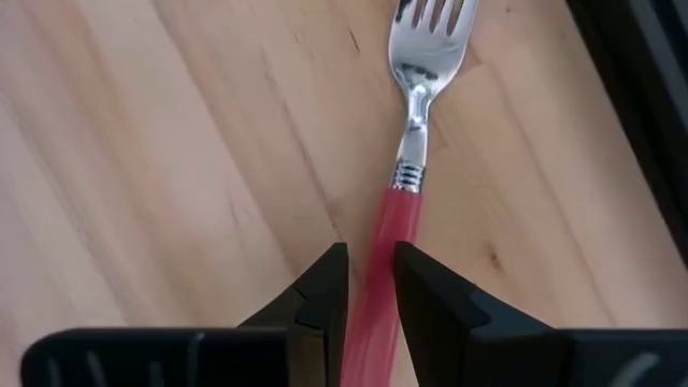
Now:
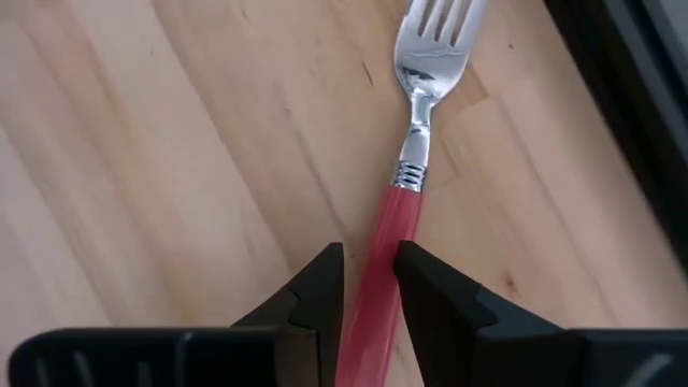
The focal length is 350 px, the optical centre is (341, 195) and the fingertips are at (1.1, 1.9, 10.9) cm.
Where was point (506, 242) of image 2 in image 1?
[495, 223]
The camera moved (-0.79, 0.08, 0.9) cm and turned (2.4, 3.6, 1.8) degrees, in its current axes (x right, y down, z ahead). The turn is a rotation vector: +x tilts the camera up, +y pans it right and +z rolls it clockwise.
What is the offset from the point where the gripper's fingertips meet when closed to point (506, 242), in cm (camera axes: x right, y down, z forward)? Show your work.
Same point in image 1: (495, 223)
Lens distortion: small
Corrected for the turn = (495, 223) rotated by (-2.4, -3.6, -1.8) degrees = (471, 233)
Shift in x = 471 - 506 = -35 px
Pixels from centre = 471 - 341 = 130 px
Depth = (focal length * move right - pixels from centre * move ahead) / shift = (350 * (-0.79) - 130 * 0.9) / (-35) = (-276.5 - 117) / (-35) = -393.5 / (-35) = 11.2 cm
Right of the camera = (x - centre x) * depth / focal length = (506 - 341) * 11.2 / 350 = 5.3 cm
Down from the camera = (y - centre y) * depth / focal length = (242 - 195) * 11.2 / 350 = 1.5 cm
Offset = (right, down, depth) - fingertips = (5.3, 1.5, 11.2) - (1.1, 1.9, 10.9) = (4.2, -0.4, 0.3) cm
Would the fingertips close on that exact spot? maybe
